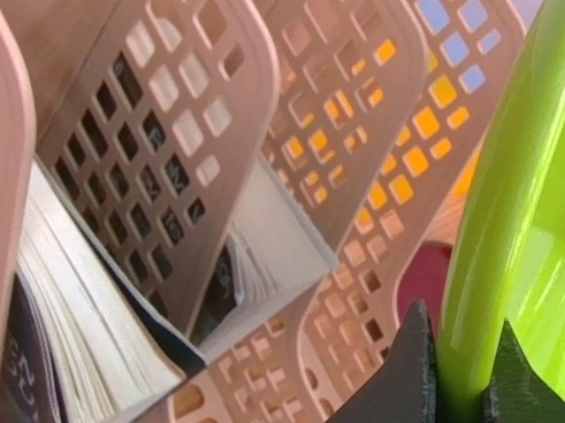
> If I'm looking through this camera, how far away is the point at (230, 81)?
Approx. 27.7cm.
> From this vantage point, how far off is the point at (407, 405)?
Approx. 9.2cm.
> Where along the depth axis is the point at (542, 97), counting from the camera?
Approx. 9.5cm.
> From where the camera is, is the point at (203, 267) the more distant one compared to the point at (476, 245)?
Yes.
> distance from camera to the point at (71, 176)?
Approx. 37.8cm.
